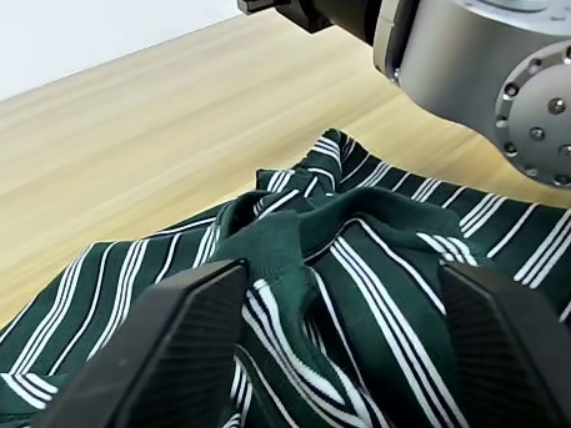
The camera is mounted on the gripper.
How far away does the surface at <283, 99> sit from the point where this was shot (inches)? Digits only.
15.2
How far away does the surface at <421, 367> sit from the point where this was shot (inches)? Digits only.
4.1
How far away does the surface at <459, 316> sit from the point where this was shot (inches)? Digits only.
3.3
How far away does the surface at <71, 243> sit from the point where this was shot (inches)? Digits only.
10.1
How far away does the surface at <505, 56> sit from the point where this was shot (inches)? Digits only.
5.1
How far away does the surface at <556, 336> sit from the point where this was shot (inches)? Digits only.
2.2
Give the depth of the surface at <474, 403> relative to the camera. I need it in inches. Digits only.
2.9
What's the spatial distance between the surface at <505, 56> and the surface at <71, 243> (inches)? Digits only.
10.2
